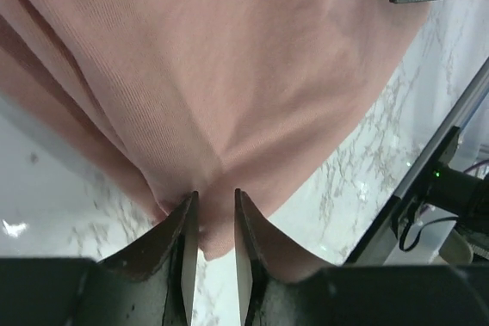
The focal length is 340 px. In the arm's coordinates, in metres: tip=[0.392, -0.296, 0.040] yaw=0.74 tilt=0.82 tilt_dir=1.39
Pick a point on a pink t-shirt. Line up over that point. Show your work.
Pink t-shirt: pixel (222, 50)
Going straight down, the gripper lands at: (195, 185)
Offset right in the picture ≈ 0.026 m
Offset up in the picture ≈ 0.059 m
Picture right, in the arm's axes = (cos(yaw), sin(yaw)) = (cos(0.74), sin(0.74)) = (0.738, 0.674)
Picture up, in the arm's axes = (-sin(yaw), cos(yaw)) = (-0.674, 0.738)
Move = offset right · picture right + offset up · picture up = 0.026 · (0.738, 0.674) + 0.059 · (-0.674, 0.738) = (-0.021, 0.061) m
Target = tip + move = (0.392, -0.296) + (-0.021, 0.061) = (0.371, -0.235) m
Length of the move = √((-0.021)² + 0.061²) = 0.065 m
Lined up to begin with (within 0.02 m)? 0.065 ≥ 0.02, so no
